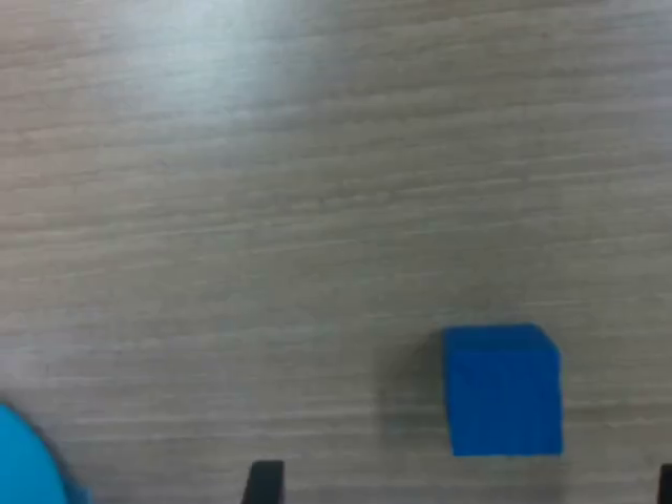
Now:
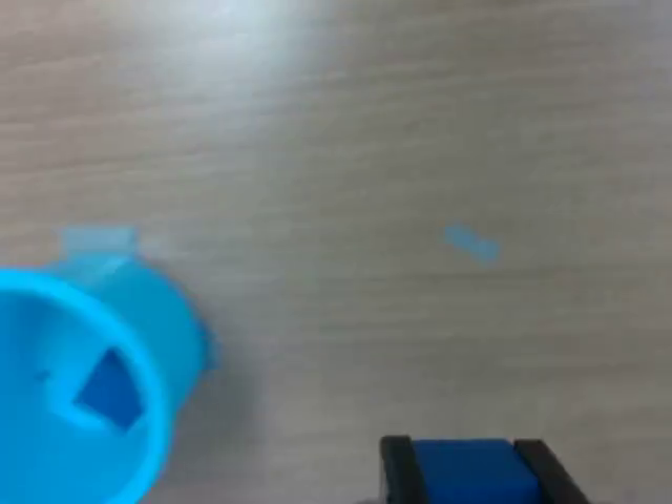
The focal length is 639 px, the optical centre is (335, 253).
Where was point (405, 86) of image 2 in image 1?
[383, 132]
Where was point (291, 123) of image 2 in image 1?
[213, 185]
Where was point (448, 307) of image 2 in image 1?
[453, 464]
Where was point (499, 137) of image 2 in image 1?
[525, 208]
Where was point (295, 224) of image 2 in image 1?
[219, 335]
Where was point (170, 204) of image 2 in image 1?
[31, 304]
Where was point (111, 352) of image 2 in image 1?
out of view
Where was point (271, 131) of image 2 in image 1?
[183, 197]
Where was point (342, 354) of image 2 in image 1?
out of view
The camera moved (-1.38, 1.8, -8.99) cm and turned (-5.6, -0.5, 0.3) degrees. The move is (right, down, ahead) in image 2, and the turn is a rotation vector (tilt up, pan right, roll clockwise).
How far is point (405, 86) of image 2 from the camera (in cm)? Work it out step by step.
Match in image 1: (383, 132)
Lens distortion: small
Corrected for the turn = (383, 132) rotated by (5.6, 0.5, -0.3) degrees = (389, 65)
Parallax in y = 65 − 86 = -21 px
Pixels from centre = 65 − 253 = -188 px
Depth = (focal length × move down − pixels from centre × move ahead) ÷ parallax = (639 × 1.8 − (-188) × (-8.99)) ÷ (-21) = (1150.2 − 1690.12) ÷ (-21) = -539.92 ÷ (-21) = 25.7 cm
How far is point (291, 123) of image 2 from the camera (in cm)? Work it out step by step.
Match in image 1: (213, 185)
Lens distortion: small
Corrected for the turn = (213, 185) rotated by (5.6, 0.5, -0.3) degrees = (216, 122)
Parallax in x = 216 − 291 = -75 px
Pixels from centre = 216 − 335 = -119 px
Depth = (focal length × move right − pixels from centre × move ahead) ÷ parallax = (639 × (-1.38) − (-119) × (-8.99)) ÷ (-75) = (-881.82 − 1069.81) ÷ (-75) = -1951.63 ÷ (-75) = 26.0 cm
